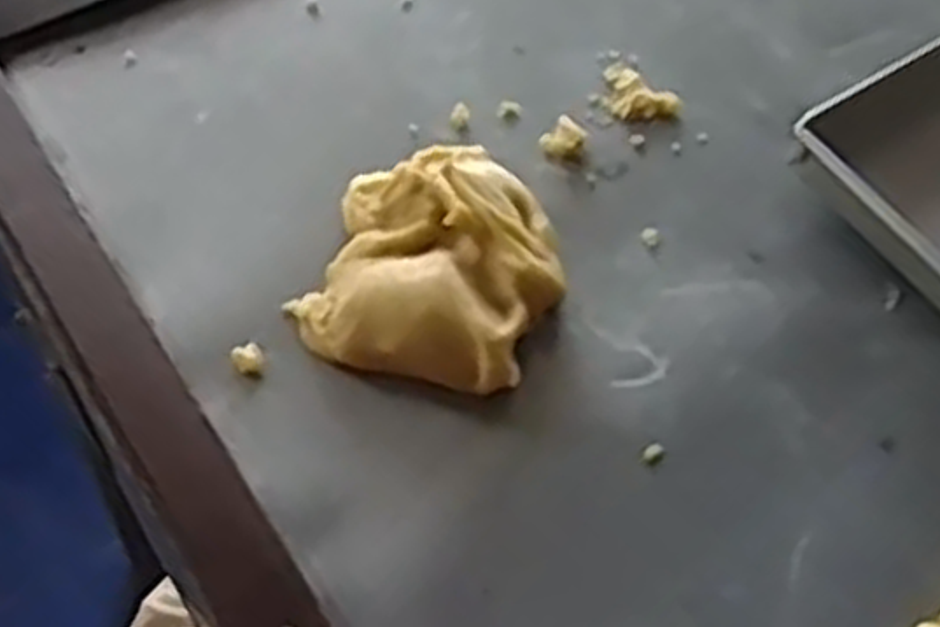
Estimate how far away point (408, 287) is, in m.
0.619
